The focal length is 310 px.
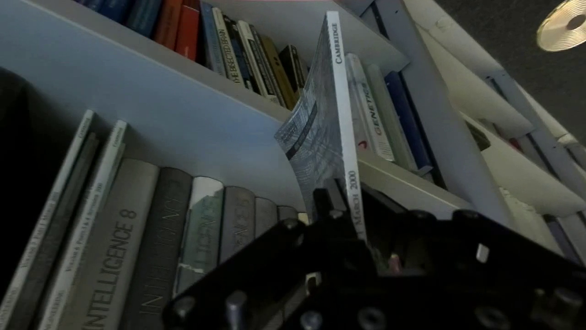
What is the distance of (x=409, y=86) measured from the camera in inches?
27.53

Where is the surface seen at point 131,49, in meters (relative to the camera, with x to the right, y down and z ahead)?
(-0.121, -0.089, 0.241)

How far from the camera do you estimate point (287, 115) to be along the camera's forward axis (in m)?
0.318

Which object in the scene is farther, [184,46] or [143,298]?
[184,46]

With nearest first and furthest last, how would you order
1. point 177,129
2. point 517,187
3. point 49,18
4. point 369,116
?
1. point 49,18
2. point 177,129
3. point 369,116
4. point 517,187

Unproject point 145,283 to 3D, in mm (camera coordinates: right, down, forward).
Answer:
(-131, 110, 288)

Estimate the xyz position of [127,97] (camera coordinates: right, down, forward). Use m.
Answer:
(-0.143, -0.059, 0.277)

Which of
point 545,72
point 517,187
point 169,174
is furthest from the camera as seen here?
point 545,72

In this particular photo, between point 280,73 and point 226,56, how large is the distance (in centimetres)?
11.2

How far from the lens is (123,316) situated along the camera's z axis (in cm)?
27.1

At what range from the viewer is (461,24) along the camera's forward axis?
1523 millimetres

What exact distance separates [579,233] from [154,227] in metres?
1.452

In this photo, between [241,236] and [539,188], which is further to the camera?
[539,188]

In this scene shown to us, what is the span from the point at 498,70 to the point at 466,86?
2.221 feet

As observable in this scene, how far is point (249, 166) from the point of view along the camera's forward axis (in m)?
0.364

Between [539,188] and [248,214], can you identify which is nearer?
[248,214]

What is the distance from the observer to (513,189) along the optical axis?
3.384 feet

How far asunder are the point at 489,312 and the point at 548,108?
257.8cm

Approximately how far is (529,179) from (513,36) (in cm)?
101.1

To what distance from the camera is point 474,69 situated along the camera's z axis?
1.654 metres

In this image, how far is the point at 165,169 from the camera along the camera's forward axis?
0.360m

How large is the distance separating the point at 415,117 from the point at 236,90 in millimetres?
474

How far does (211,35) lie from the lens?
557 millimetres
